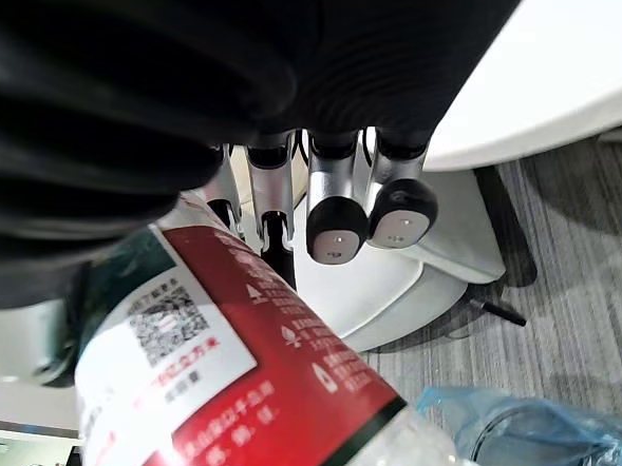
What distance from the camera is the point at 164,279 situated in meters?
0.083

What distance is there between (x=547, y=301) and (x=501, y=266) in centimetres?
13.7

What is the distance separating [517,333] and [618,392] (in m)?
0.184

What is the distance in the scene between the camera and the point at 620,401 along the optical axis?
1.602 feet

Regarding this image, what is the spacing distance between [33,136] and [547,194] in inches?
34.23

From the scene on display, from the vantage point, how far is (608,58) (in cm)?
13.7

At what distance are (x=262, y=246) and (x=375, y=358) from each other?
968mm

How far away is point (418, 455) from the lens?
60 mm

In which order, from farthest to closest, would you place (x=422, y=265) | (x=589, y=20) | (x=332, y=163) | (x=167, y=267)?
(x=422, y=265), (x=589, y=20), (x=332, y=163), (x=167, y=267)

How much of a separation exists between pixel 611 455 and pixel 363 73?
2.169ft

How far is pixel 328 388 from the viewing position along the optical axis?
2.58 inches

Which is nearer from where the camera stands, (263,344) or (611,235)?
(263,344)

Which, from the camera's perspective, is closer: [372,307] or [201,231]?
[201,231]

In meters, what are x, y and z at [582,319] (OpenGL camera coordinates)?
(0.489, -0.158, -0.574)

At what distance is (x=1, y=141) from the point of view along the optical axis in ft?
0.129

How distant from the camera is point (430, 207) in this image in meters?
0.122

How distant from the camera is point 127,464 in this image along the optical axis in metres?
0.059

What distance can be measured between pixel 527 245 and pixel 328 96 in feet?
2.631

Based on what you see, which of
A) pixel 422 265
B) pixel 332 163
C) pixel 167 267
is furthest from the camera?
pixel 422 265

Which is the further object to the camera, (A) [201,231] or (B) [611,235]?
(B) [611,235]

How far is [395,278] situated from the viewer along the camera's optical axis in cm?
57.0

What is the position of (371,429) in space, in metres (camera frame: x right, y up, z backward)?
(0.012, -0.038, -0.061)

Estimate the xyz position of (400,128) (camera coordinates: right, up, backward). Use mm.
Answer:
(22, 25, -78)
